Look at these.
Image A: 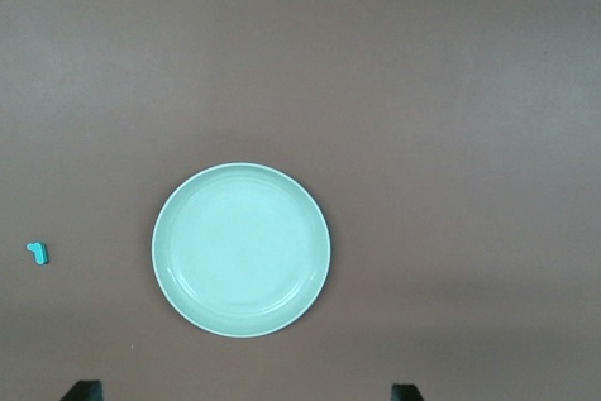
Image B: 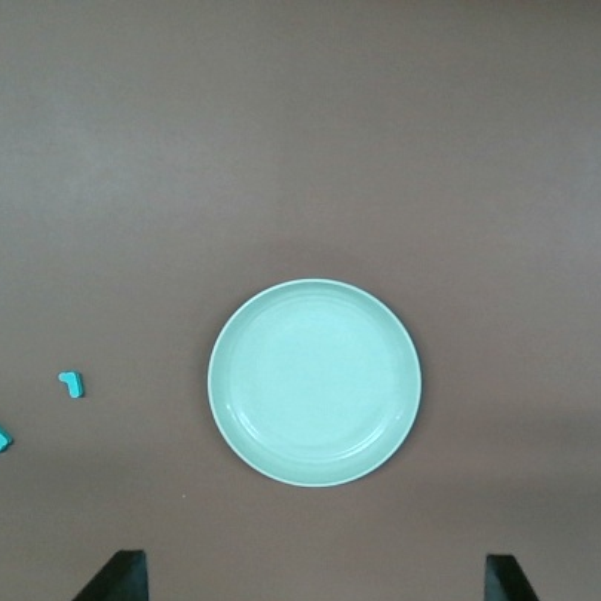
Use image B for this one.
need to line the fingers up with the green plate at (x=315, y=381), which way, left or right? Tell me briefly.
Left for the green plate at (x=315, y=381).

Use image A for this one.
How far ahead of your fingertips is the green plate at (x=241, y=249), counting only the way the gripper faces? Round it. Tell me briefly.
Estimated 0.40 m.

